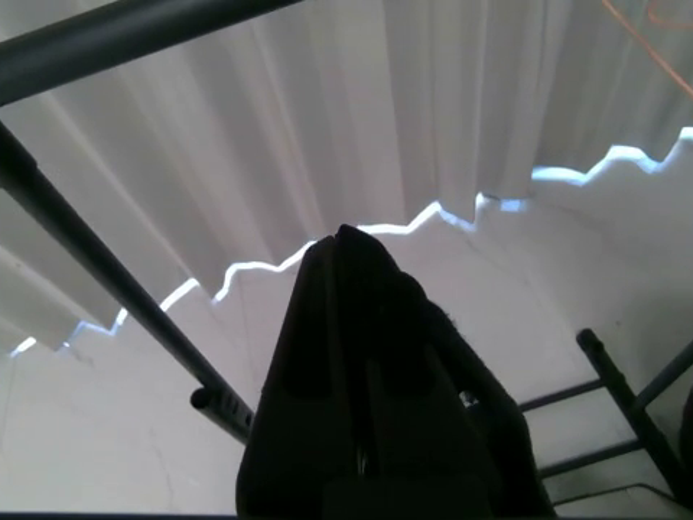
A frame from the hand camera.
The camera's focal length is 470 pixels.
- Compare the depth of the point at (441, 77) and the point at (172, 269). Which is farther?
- The point at (172, 269)
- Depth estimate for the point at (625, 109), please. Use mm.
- 1321 millimeters
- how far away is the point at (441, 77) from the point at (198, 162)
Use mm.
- 571 millimeters
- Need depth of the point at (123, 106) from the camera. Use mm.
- 879 millimeters
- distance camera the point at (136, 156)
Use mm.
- 980 millimeters
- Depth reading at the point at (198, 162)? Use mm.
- 1049 millimeters
